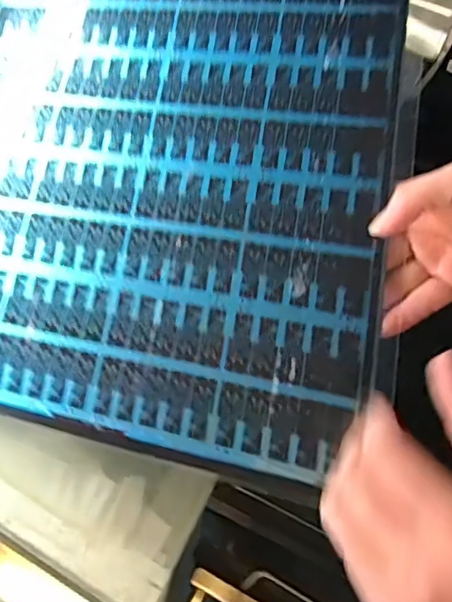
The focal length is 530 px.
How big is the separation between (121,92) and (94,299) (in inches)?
6.36

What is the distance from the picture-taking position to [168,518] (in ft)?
1.33

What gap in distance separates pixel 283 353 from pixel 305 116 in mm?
162

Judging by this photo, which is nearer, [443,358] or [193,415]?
[443,358]

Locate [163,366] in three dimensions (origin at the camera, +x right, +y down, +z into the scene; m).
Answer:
(-0.042, 0.040, 0.360)

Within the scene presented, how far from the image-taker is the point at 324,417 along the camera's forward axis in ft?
1.11

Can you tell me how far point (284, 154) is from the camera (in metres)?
0.36

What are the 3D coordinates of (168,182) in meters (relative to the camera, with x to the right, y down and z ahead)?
(-0.042, -0.086, 0.374)

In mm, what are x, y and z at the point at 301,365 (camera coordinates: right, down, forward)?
(45, 37, 347)

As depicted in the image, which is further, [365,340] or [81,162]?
[81,162]

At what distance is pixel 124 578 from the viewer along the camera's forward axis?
15.80 inches

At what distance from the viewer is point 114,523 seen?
15.84 inches

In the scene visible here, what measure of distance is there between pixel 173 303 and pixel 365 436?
15.2cm

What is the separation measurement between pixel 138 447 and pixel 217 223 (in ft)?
0.50

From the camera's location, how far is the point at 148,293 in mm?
366

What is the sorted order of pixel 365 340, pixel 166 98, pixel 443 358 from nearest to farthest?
1. pixel 443 358
2. pixel 365 340
3. pixel 166 98

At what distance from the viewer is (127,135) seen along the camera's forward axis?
38.4cm

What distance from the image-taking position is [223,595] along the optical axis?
1.911ft

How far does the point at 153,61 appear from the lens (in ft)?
1.28

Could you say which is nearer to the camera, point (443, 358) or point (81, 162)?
point (443, 358)

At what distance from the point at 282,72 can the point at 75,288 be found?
0.713 ft

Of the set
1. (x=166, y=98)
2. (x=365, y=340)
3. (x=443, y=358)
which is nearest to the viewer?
(x=443, y=358)

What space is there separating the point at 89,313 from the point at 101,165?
10.9cm
